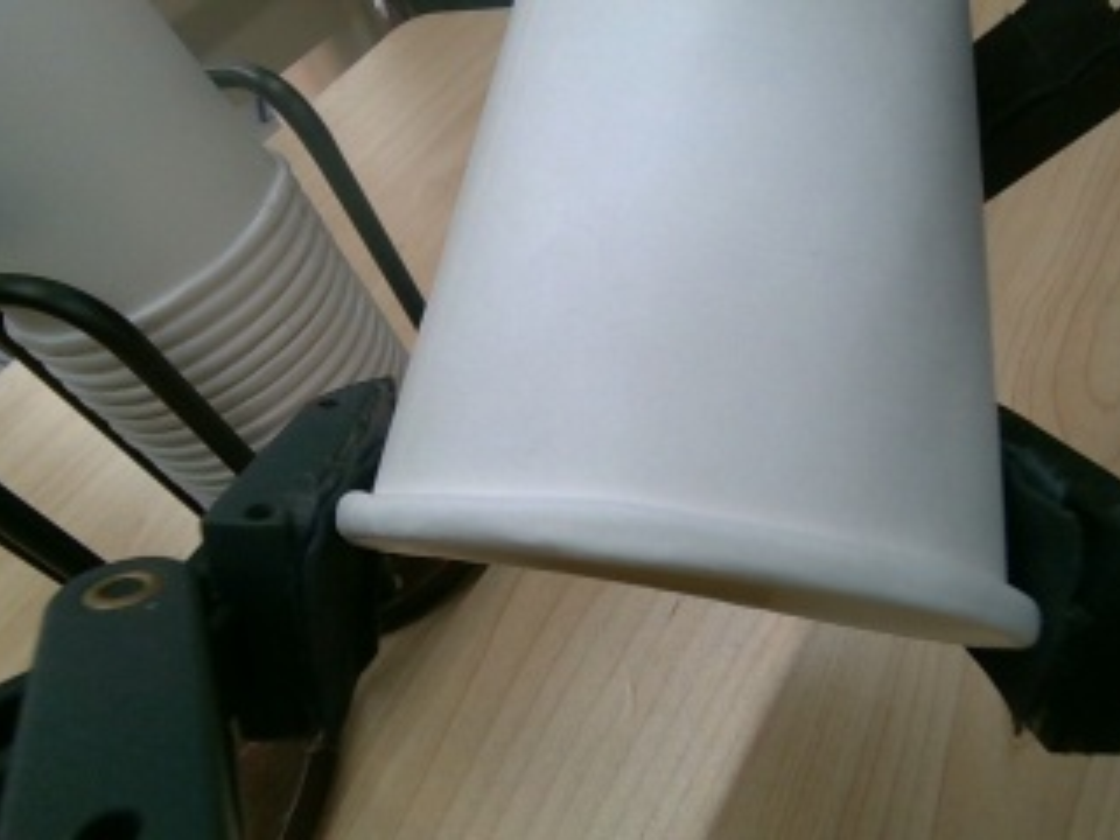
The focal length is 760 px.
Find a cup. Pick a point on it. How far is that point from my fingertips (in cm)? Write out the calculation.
Where the fingertips would meet: at (635, 471), depth ≈ 11.4 cm
Cup: at (701, 299), depth ≈ 6.5 cm
Forward = object depth − fingertip depth = 6.5 − 11.4 = -4.9 cm
Right of the fingertips ≈ 0.2 cm
Down from the fingertips ≈ -1.8 cm
Straight-line distance = √(forward² + right² + down²) = √((-4.9)² + 0.2² + (-1.8)²) = 5.2 cm
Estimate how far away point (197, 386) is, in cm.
17.1
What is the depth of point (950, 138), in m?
0.075
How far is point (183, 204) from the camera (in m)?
0.156
